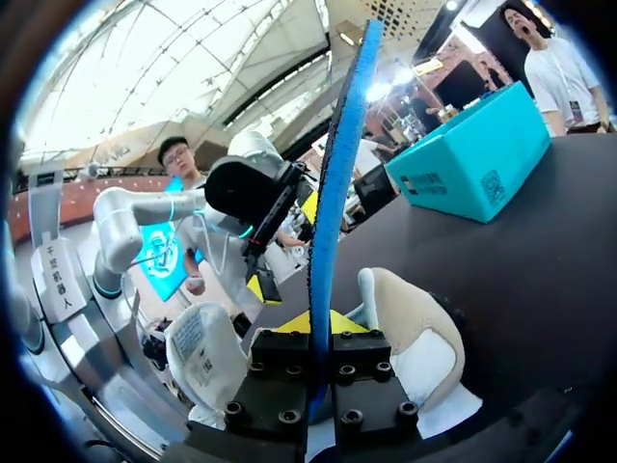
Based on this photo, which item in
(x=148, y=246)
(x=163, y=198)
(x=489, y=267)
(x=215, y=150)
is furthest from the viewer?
(x=215, y=150)

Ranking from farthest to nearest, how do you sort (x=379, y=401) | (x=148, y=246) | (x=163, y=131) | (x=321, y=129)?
(x=321, y=129) → (x=163, y=131) → (x=148, y=246) → (x=379, y=401)

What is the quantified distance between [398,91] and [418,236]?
273.90 inches

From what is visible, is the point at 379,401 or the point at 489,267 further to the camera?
the point at 489,267

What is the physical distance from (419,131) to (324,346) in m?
4.82

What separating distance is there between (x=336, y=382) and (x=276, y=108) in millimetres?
7285

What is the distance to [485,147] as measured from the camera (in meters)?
0.19

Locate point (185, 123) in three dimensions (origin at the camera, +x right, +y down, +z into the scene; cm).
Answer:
(-363.3, -301.9, 387.1)

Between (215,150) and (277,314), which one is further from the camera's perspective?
(215,150)

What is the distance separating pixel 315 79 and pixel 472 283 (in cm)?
744.3

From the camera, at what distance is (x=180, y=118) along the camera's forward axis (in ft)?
11.91

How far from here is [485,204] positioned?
212 millimetres

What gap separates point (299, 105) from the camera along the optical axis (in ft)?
19.59

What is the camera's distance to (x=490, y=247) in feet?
0.61

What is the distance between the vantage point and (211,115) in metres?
4.38

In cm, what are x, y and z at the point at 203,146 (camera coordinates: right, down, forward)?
(-355.1, -274.2, 491.2)

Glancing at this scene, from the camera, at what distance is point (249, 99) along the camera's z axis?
480.8 cm

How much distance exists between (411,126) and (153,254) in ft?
16.62

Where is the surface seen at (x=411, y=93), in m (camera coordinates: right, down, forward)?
(2.773, -4.489, 4.694)

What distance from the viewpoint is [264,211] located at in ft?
0.78

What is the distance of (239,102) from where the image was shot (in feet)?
15.45

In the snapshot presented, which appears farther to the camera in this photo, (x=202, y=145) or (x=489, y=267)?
(x=202, y=145)

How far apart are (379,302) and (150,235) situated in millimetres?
1969
